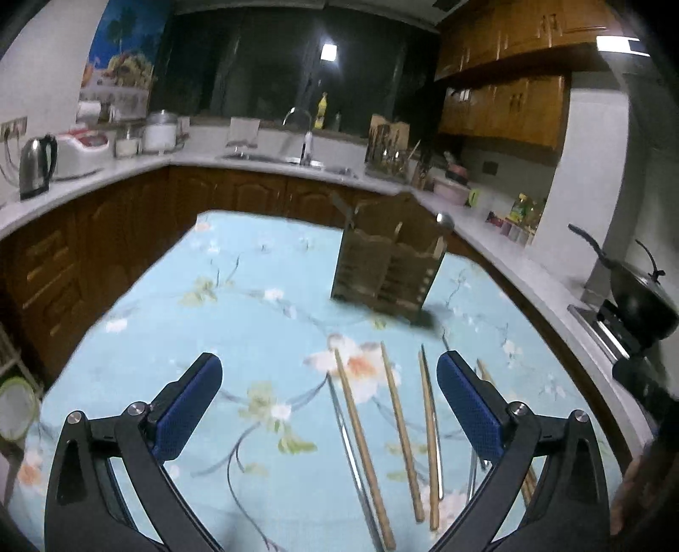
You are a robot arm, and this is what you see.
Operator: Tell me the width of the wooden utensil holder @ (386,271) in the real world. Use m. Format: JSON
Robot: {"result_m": 0.144}
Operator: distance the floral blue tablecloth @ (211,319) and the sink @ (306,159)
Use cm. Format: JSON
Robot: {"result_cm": 153.6}
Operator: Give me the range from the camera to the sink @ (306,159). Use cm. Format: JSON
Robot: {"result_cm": 160.0}
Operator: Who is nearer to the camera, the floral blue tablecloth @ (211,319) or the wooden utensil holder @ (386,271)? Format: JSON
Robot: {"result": "floral blue tablecloth"}
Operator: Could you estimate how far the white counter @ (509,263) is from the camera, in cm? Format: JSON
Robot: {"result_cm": 64.5}
